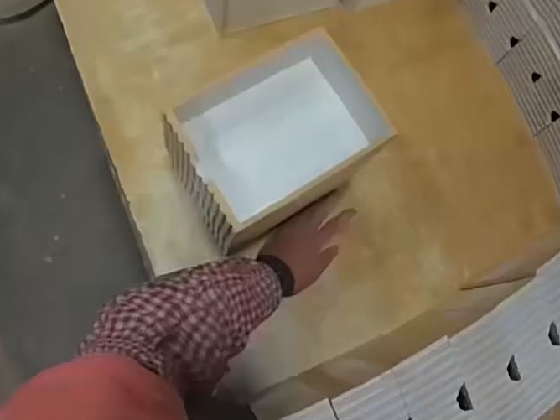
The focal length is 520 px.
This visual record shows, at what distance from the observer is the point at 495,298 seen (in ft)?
2.205

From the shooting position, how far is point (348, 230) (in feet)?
2.127

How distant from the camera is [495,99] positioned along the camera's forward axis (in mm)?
742

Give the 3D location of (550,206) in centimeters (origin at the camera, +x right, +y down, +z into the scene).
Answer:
(41.7, 0.6, 71.2)

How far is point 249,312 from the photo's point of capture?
49.6 cm

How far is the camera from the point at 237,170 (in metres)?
0.544

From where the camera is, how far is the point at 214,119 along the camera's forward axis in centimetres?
51.7

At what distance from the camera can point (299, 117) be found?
578 mm

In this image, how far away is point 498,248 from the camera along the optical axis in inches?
27.25

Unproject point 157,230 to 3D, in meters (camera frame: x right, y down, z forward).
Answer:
(-0.151, 0.027, 0.630)

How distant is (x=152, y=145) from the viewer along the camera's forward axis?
2.115ft
